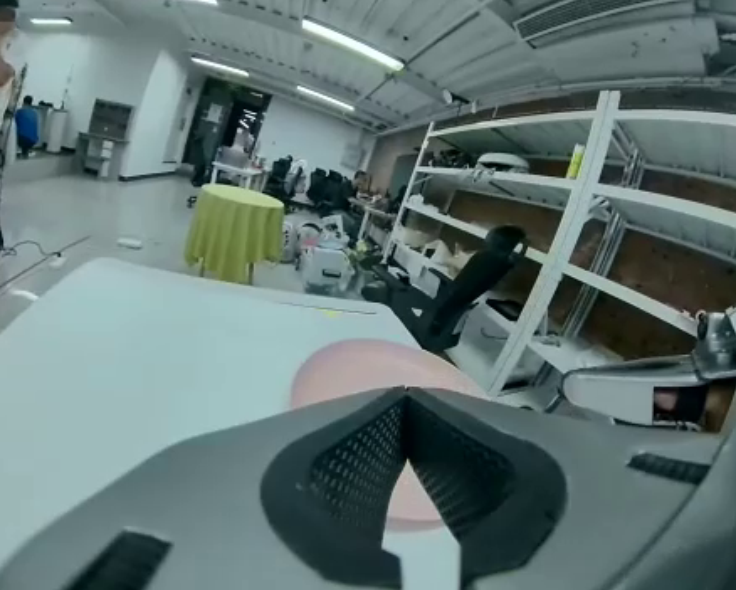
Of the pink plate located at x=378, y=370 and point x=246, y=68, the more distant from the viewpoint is point x=246, y=68.
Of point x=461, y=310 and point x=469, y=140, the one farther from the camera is point x=469, y=140.
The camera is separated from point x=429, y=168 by 2.3 metres.
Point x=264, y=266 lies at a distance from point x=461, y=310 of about 2.0 metres.
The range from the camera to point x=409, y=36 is 2.0 metres.
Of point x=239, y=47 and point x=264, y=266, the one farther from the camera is point x=239, y=47.
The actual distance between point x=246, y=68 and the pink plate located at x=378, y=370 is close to 6.0 metres.
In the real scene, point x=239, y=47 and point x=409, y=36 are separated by 3.6 metres, point to point.
